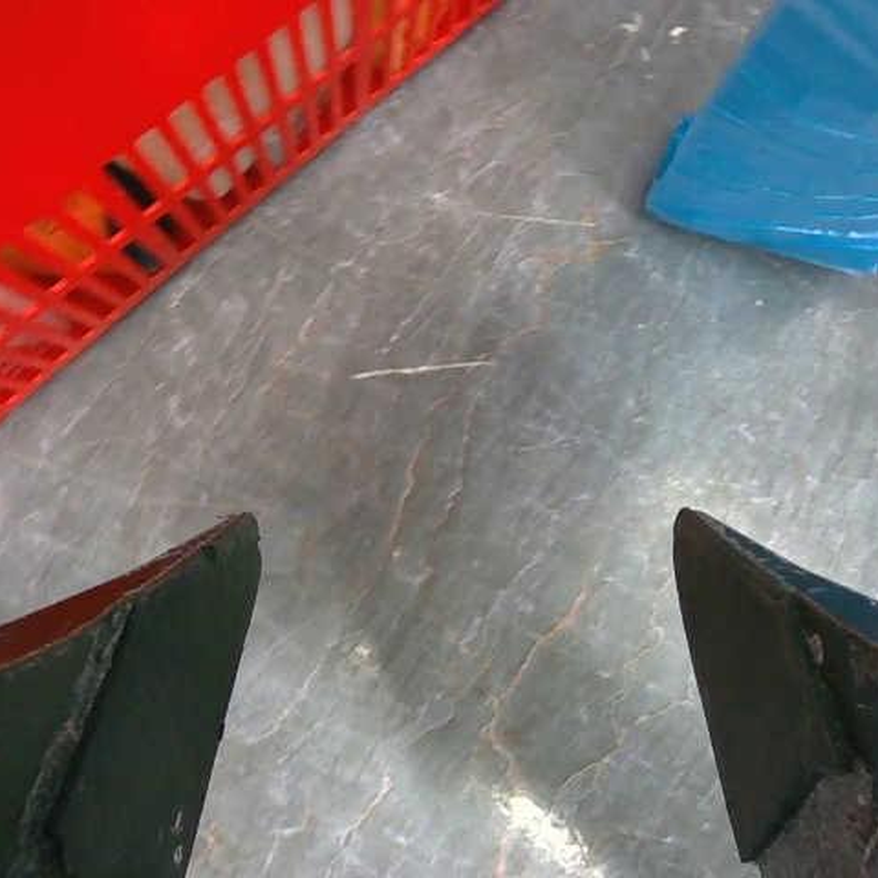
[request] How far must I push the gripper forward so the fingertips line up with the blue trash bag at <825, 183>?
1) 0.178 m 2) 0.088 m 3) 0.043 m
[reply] 1
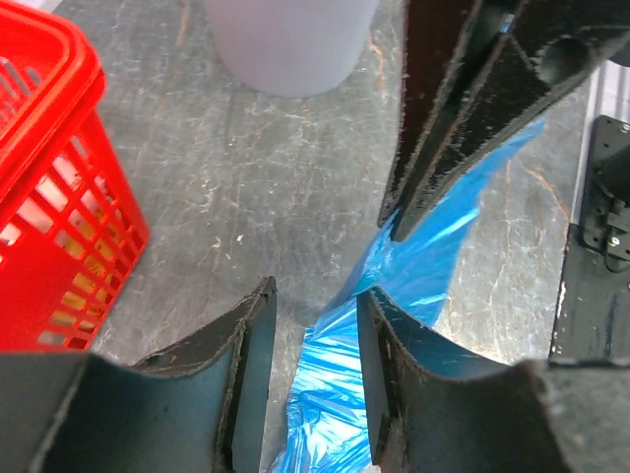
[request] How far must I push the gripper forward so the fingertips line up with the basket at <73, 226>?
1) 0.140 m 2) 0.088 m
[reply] 2
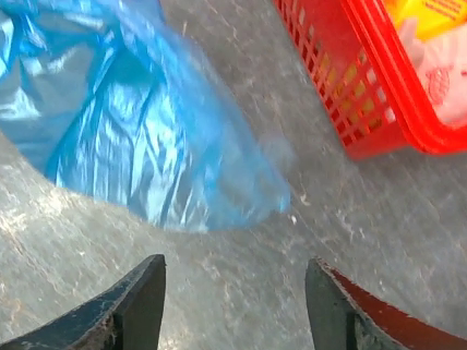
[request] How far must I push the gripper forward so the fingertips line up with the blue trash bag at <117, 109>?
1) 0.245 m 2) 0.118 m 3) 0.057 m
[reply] 3
